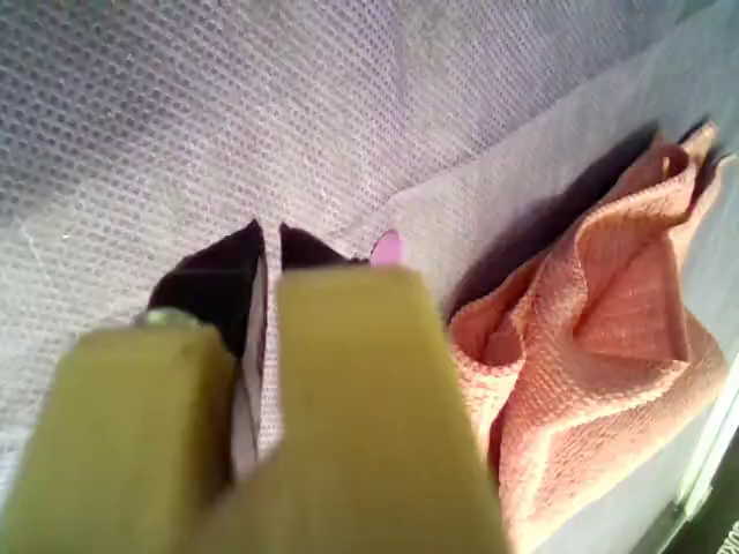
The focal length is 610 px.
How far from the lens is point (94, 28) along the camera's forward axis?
0.251ft

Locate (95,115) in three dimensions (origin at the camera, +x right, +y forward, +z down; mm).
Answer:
(-34, 82, -23)

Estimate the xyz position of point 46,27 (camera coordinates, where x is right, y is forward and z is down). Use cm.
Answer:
(-3.6, 7.3, -3.2)

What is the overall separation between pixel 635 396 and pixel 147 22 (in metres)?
0.14

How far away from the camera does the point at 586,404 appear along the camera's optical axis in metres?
0.15

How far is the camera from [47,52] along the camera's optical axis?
7.5 centimetres

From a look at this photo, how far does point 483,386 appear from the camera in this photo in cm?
15.1

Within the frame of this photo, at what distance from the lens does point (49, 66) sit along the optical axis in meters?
0.08

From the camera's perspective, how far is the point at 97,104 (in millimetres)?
81

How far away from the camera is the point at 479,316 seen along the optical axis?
0.545ft

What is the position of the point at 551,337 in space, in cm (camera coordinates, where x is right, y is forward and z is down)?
(5.3, 15.7, 1.3)

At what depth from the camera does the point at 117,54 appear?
0.262 ft

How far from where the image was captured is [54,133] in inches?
3.14
